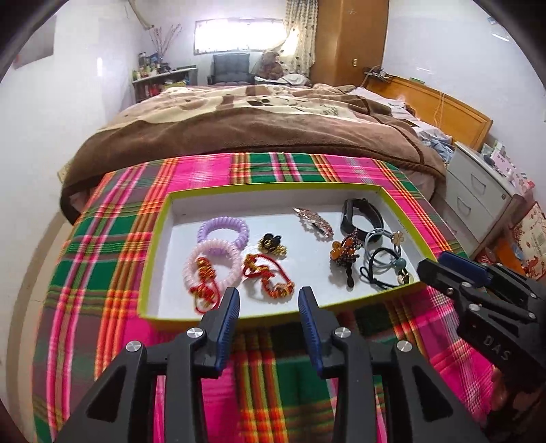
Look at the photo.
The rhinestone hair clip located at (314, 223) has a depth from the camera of 9.2in.
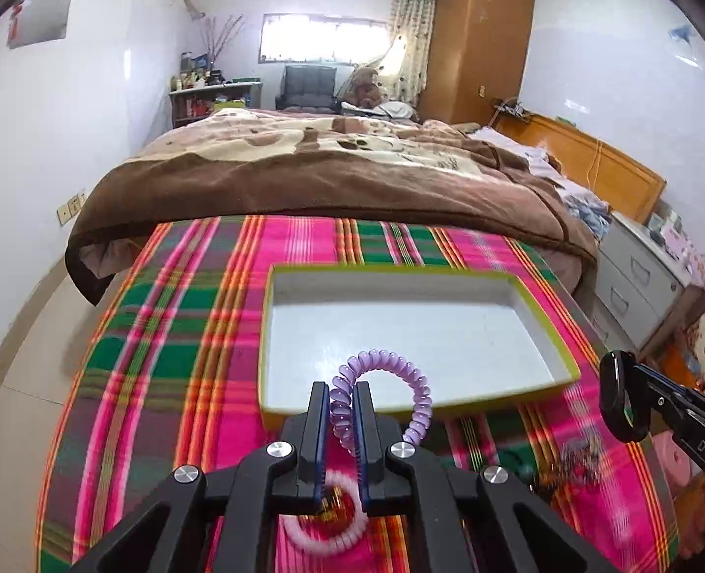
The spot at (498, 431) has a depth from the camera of 8.0in.
